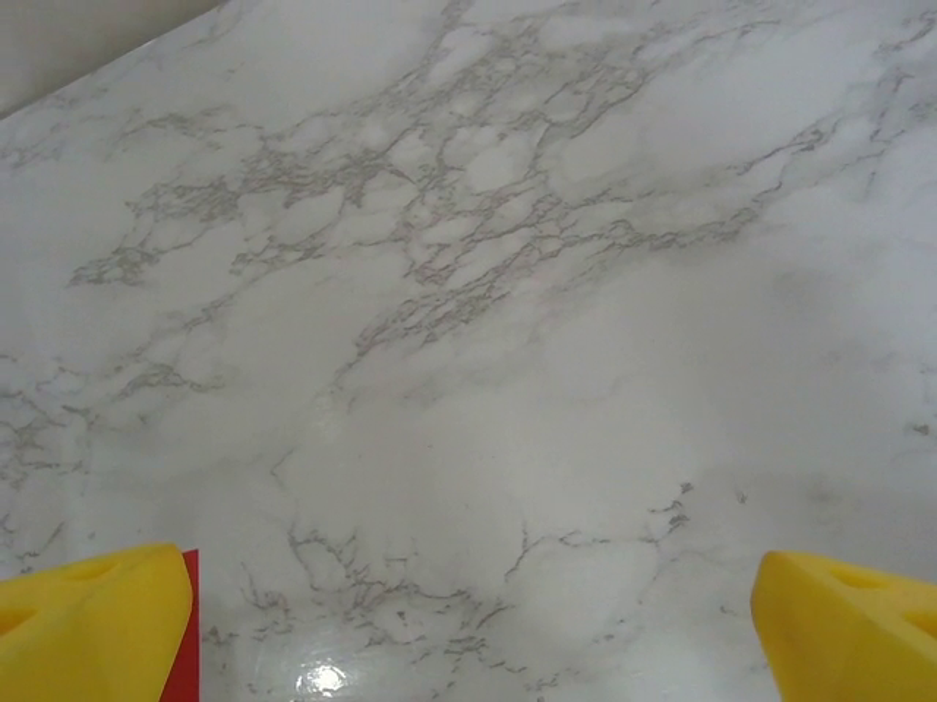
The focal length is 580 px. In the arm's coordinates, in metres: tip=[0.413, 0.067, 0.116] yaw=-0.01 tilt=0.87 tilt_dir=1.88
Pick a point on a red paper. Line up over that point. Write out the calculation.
Red paper: pixel (180, 680)
Spot straight below the gripper: (583, 585)
Offset right in the picture ~ -0.154 m
Offset up in the picture ~ -0.035 m
Picture right, in the arm's axes = (cos(yaw), sin(yaw)) = (cos(-0.01), sin(-0.01)) = (1.000, -0.010)
Picture up, in the arm's axes = (-sin(yaw), cos(yaw)) = (0.010, 1.000)
Move = offset right * picture right + offset up * picture up = -0.154 * (1.000, -0.010) + (-0.035) * (0.010, 1.000) = (-0.154, -0.033) m
New position = tip + move = (0.413, 0.067) + (-0.154, -0.033) = (0.259, 0.034) m
Distance to move = sqrt((-0.154)**2 + (-0.033)**2) = 0.157 m
Lined up to begin with (within 0.02 m)? 0.157 >= 0.02, so no
